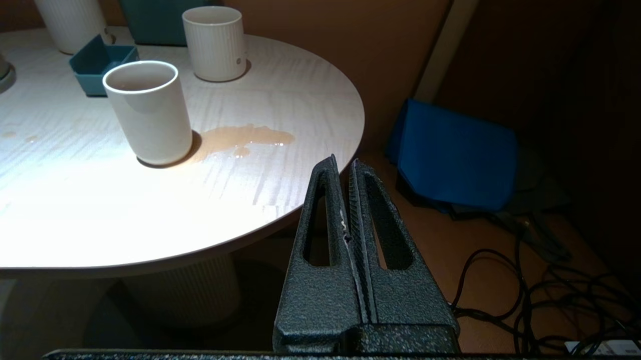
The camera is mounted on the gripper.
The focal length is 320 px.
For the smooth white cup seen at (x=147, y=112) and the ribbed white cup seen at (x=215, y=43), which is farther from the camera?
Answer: ribbed white cup
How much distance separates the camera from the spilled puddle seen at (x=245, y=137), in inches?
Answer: 16.9
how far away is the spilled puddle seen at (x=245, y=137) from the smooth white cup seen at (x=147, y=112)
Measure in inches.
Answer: 5.1
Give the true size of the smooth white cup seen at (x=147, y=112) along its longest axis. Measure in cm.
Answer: 11.6
